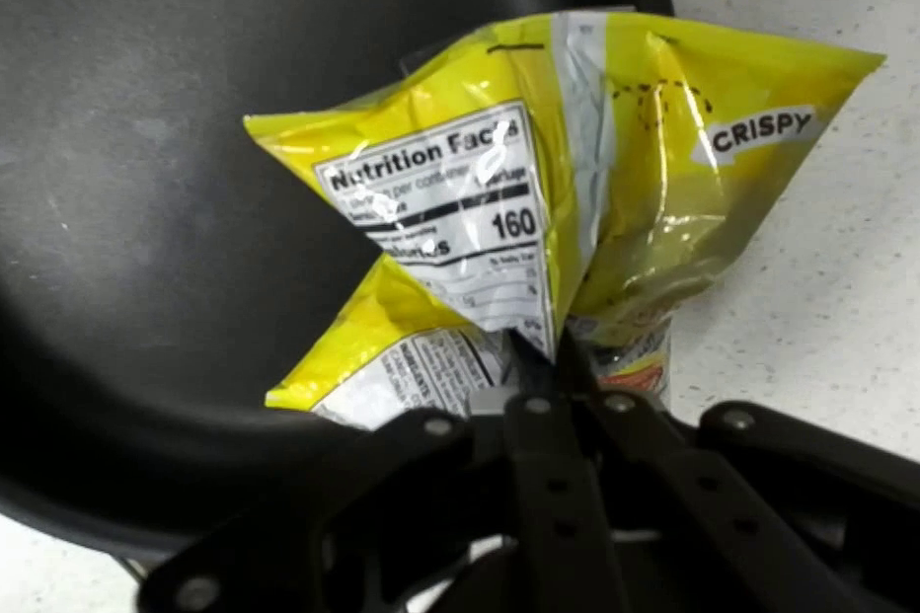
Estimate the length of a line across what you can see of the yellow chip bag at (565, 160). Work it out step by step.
True size ≈ 7.0 cm
Edges: (545, 14), (590, 343)
Apparent size = √((590 − 545)² + (343 − 14)²) = 332 px
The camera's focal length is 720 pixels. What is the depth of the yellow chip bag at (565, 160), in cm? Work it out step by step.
Distance from the camera = focal length × true size / apparent size = 720 × 7.0 / 332 = 15.2 cm
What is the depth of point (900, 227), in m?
0.29
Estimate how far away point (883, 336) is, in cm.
30.5
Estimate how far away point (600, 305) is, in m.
0.16
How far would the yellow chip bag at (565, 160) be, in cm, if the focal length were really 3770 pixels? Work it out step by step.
Distance from the camera = focal length × true size / apparent size = 3770 × 7.0 / 332 = 79.5 cm
